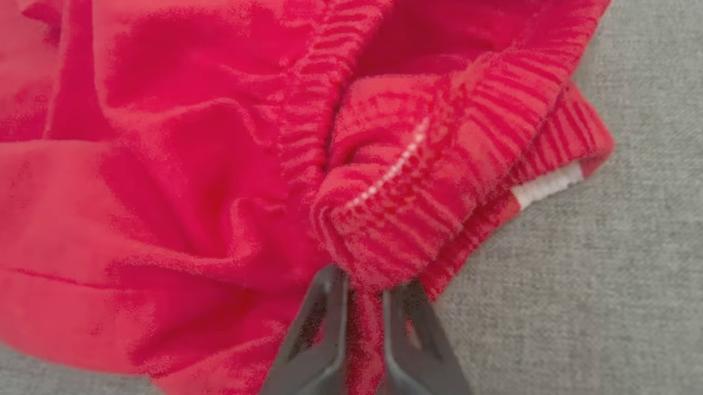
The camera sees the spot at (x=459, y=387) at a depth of 6.9 centimetres.
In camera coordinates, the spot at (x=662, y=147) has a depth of 11.4 centimetres.
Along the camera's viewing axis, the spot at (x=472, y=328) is 9.9 centimetres out.
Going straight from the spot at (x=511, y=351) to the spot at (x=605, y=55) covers 8.3 centimetres.
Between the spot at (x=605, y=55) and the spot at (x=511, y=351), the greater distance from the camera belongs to the spot at (x=605, y=55).
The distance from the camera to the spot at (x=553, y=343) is 9.4 centimetres.
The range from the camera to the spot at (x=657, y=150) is 11.4 centimetres.
